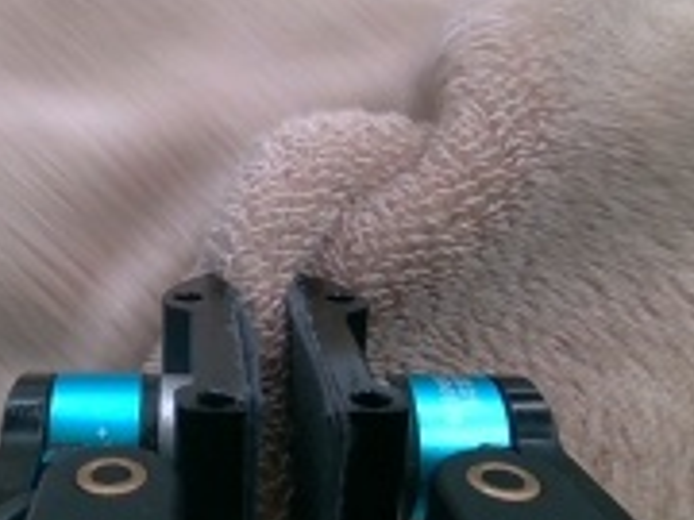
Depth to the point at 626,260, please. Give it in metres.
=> about 0.146 m
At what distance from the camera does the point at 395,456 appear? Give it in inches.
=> about 3.2 in
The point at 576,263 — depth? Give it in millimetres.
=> about 144 mm
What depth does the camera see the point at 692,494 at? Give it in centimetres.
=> about 12.5 cm
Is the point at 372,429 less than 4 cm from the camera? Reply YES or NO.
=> NO
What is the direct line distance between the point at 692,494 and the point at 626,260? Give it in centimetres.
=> about 3.9 cm
